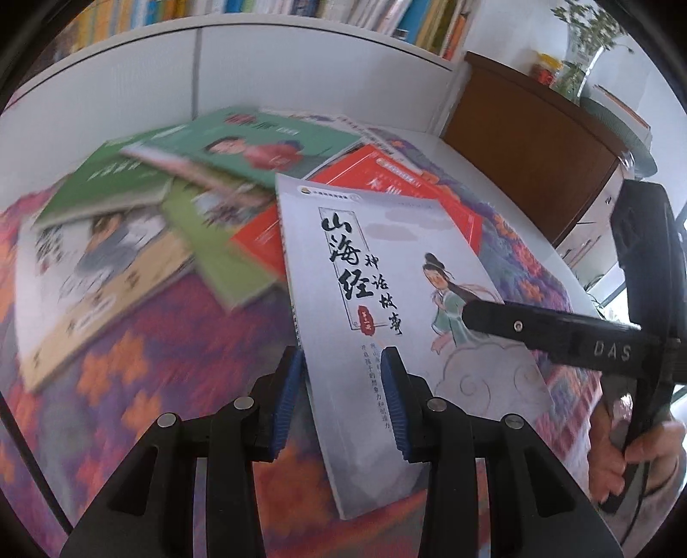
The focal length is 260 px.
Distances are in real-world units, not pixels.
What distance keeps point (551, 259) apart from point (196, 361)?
0.458 meters

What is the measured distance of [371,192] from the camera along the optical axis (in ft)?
0.758

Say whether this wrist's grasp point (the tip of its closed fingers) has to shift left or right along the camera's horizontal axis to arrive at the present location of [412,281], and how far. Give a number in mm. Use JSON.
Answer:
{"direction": "right", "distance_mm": 51}

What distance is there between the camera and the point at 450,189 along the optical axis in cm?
30.4

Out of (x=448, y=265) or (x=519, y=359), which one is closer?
(x=519, y=359)

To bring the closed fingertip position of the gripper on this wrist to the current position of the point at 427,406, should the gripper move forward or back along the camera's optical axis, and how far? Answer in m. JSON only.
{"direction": "back", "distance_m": 0.056}

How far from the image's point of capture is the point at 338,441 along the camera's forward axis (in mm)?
111

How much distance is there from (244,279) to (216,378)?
62 mm

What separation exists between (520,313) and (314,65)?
44.2cm

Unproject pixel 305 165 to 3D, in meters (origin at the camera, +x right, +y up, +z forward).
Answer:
(-0.032, 0.110, 0.222)

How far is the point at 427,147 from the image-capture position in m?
0.427

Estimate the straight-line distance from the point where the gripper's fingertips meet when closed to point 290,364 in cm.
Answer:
3.5

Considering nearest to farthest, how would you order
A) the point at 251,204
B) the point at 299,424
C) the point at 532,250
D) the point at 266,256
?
the point at 299,424 < the point at 266,256 < the point at 251,204 < the point at 532,250

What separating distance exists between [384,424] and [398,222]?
158 millimetres

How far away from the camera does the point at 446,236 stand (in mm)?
228

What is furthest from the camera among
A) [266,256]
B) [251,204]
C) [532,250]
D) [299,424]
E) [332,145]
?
[532,250]

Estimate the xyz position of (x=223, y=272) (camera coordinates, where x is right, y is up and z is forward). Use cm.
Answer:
(-7.3, 0.9, 15.3)

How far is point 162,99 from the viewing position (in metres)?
0.246

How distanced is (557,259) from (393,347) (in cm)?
39.8

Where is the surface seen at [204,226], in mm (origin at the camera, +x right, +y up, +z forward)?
(-99, 44, 171)

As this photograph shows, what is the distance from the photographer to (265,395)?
8.2 cm

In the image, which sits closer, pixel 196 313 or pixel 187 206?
pixel 196 313

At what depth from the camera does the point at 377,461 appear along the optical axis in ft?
0.355

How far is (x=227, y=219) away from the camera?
7.05 inches

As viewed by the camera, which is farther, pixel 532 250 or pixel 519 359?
pixel 532 250

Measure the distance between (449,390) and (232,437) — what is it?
4.98 inches

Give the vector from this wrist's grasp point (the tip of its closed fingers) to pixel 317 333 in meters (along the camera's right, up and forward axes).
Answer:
(-0.012, 0.010, 0.006)
